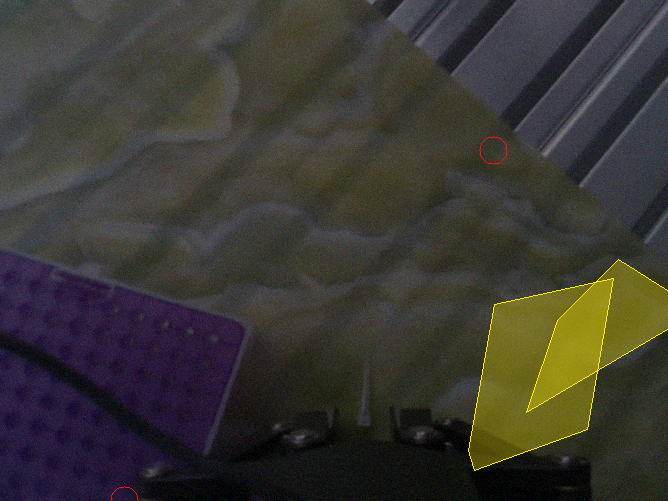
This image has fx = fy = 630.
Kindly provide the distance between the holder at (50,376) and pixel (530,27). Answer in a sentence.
It's about 26 centimetres.
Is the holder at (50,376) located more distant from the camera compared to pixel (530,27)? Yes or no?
No
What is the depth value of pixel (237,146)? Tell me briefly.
28 centimetres from the camera.
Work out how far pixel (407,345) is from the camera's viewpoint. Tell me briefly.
About 27 centimetres.
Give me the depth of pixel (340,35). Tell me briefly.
Maybe 29 centimetres.
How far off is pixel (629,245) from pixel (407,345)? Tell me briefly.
roughly 11 centimetres
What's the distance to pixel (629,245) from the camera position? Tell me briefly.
Roughly 28 centimetres from the viewpoint.
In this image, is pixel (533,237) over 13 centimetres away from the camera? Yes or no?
Yes
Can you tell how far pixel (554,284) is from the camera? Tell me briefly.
About 28 centimetres from the camera.
